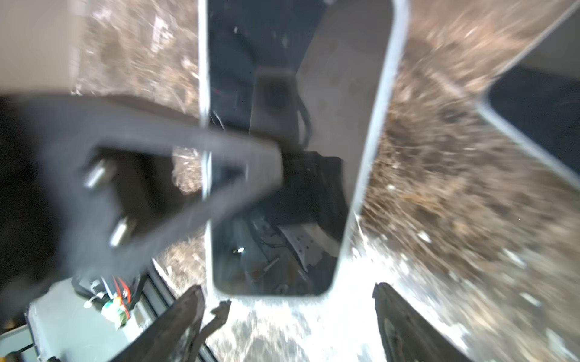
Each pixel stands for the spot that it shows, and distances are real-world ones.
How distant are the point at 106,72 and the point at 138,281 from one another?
0.978ft

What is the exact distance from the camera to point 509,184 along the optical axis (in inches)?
4.19

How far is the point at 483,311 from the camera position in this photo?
0.112 m

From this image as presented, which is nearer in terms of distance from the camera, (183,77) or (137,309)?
(183,77)

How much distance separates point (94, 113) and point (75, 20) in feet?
1.741

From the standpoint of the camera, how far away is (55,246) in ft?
0.228

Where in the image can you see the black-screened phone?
(232, 62)

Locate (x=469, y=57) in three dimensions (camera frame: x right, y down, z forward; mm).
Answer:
(100, -64, 113)

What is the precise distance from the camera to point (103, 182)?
0.226ft

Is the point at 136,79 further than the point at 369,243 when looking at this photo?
Yes

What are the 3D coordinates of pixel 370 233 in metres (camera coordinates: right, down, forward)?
(0.055, 0.035, 0.139)

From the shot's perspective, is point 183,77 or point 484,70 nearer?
point 484,70

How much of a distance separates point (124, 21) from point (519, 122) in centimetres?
43.3

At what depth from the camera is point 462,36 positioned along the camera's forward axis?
0.374ft

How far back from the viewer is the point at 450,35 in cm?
11.6

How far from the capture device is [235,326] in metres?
0.200

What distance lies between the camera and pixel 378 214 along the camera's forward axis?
13.6 cm

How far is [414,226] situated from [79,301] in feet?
1.838
